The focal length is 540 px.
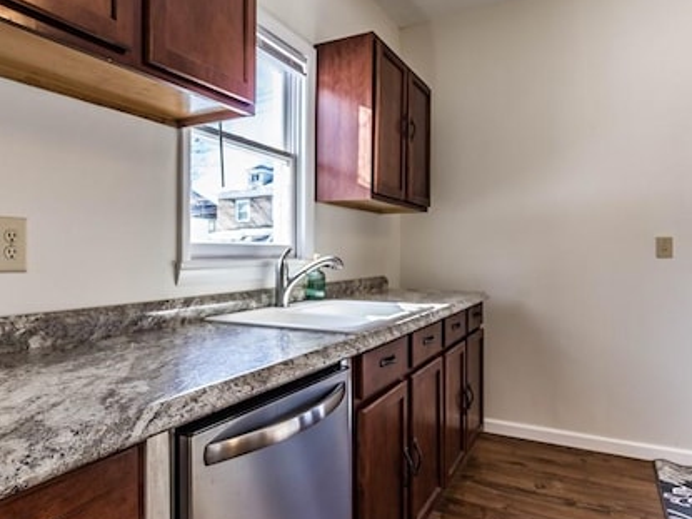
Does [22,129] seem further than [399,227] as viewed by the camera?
No

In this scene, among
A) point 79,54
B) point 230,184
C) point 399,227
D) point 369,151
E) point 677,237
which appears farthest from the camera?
point 399,227

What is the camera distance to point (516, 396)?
318 cm

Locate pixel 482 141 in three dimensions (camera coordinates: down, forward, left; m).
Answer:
(-0.68, 3.23, -0.77)

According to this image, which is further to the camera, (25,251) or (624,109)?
(624,109)

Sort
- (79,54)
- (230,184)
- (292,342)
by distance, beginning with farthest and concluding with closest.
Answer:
(230,184), (292,342), (79,54)

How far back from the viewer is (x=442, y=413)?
7.24 ft

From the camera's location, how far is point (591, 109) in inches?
118

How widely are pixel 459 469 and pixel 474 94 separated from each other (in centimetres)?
206

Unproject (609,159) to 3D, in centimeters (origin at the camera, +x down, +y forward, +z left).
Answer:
(-52, 298, -134)

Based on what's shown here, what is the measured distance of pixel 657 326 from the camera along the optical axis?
2.90 m

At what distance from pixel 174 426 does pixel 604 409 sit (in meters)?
2.78

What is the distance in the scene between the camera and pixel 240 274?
6.33 feet

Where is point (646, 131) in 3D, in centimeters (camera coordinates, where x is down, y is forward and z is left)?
(-65, 291, -149)

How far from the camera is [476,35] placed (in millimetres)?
3256

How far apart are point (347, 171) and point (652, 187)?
159 cm

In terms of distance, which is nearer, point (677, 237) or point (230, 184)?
point (230, 184)

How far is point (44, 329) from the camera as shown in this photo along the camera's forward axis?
115 cm

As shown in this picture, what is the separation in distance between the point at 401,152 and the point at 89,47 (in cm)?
189

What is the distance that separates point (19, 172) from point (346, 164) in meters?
1.48

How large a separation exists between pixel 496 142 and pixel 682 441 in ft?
5.83

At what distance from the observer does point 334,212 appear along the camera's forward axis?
2.63 meters

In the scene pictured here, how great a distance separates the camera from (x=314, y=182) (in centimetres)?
244
